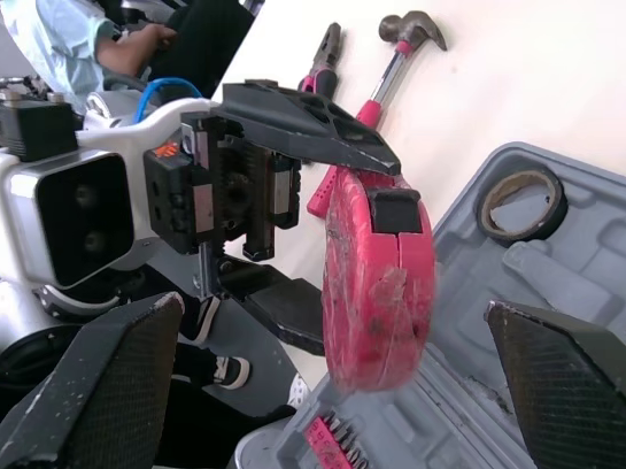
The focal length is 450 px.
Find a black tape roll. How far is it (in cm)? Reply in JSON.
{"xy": [510, 184], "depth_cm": 23.9}
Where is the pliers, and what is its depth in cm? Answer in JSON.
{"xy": [321, 81], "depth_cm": 41.8}
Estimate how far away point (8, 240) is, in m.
0.15
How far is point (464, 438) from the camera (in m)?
0.20
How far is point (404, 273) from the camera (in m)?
0.10
